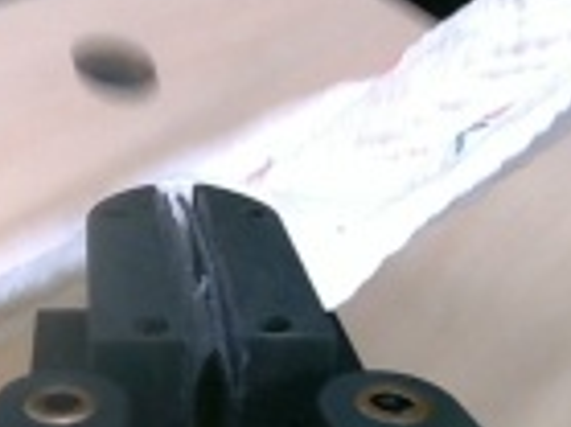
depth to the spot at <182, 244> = 0.101 m
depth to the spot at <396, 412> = 0.075 m
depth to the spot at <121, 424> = 0.068 m
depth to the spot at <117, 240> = 0.098 m
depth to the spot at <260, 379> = 0.079 m
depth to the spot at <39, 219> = 0.384 m
